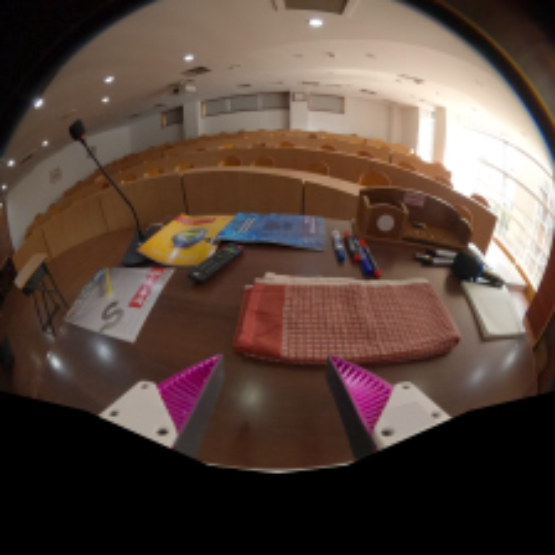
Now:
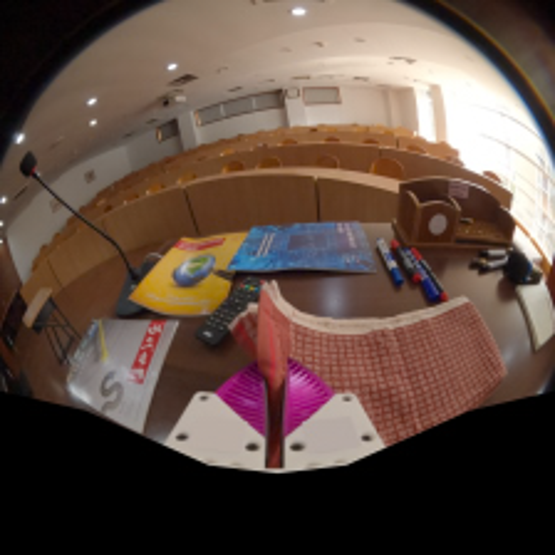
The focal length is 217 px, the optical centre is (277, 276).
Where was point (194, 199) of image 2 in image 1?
[189, 187]
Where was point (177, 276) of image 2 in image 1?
[175, 240]
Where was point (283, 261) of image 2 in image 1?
[257, 236]
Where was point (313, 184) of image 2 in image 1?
[300, 186]
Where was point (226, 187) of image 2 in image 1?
[221, 179]
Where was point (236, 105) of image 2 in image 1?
[242, 101]
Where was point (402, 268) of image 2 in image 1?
[347, 250]
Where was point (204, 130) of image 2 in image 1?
[207, 121]
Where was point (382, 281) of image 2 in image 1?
[330, 257]
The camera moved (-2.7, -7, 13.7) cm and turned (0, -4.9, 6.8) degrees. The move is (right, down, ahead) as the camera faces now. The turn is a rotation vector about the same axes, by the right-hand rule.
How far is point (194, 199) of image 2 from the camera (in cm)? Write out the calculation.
Match in image 1: (189, 187)
Lens distortion: too large to triangulate
Depth ≈ 243.4 cm
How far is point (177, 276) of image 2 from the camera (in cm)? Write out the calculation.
Match in image 1: (175, 240)
Lens distortion: too large to triangulate
Depth ≈ 43.7 cm
